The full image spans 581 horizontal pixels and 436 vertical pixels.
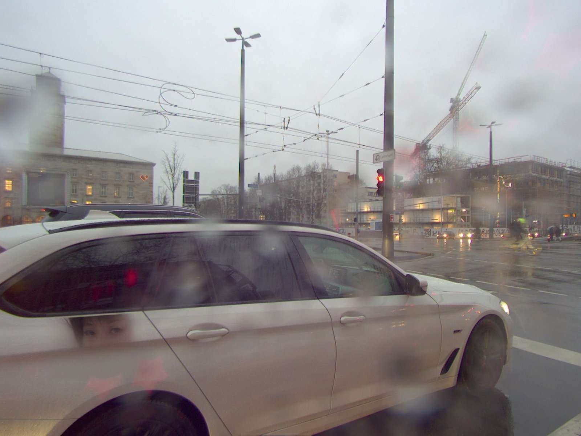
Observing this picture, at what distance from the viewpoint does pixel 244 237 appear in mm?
2264

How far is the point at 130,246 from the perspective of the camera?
1923mm

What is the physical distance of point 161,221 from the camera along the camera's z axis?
204 centimetres

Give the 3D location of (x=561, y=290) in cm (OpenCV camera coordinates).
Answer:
(583, 151, 788)

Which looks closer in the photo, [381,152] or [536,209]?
[381,152]

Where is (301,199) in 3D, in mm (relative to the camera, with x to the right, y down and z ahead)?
(1591, -2642, 53532)

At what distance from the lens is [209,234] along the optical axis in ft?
7.12

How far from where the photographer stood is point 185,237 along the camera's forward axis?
2046 mm

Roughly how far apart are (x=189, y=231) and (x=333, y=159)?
1378 centimetres

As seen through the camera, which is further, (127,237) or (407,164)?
(407,164)

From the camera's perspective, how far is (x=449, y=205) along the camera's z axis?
2979 inches

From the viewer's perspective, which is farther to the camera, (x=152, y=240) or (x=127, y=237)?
(x=152, y=240)

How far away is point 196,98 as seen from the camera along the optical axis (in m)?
1.78

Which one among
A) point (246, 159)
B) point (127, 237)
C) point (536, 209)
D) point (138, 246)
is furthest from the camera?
point (536, 209)

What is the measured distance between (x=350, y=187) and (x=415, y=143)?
121 inches

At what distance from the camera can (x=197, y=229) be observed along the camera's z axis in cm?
208

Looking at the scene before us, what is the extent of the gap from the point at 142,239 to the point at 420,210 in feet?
274

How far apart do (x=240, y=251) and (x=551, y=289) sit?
332 inches

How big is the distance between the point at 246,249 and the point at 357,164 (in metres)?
13.7

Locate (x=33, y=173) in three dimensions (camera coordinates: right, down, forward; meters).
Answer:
(-33.05, -5.55, 45.00)

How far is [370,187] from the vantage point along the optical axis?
49.7ft

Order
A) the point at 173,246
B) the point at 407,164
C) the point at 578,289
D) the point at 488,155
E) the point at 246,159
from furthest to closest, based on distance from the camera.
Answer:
1. the point at 488,155
2. the point at 246,159
3. the point at 407,164
4. the point at 578,289
5. the point at 173,246

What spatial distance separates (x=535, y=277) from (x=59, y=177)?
52.6 metres
